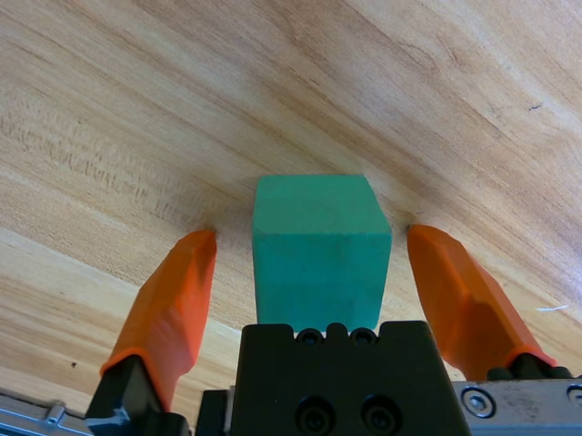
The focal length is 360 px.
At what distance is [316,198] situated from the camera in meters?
0.115

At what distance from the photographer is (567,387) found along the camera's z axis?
0.072m

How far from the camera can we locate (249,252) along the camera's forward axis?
15.3cm

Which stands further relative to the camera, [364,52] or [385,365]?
[364,52]

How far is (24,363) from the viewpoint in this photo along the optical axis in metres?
0.187

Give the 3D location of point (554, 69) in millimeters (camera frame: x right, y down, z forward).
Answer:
(87, -50, 117)

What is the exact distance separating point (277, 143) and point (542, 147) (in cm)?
9.8

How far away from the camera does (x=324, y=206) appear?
11.0cm

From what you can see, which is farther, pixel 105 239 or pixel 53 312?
pixel 53 312

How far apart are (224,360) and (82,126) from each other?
0.427 ft

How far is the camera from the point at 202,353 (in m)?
0.185

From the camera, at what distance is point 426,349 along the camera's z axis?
0.244 feet

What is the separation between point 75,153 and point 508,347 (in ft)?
0.487

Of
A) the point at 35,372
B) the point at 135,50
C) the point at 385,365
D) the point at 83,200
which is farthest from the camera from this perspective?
the point at 35,372

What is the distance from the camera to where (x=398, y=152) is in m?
0.131

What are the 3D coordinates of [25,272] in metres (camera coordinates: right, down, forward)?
(-0.116, 0.023, 0.156)

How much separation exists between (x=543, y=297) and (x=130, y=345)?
0.592 feet

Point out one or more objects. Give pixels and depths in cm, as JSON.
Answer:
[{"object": "green cube", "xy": [318, 248], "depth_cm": 9.9}]
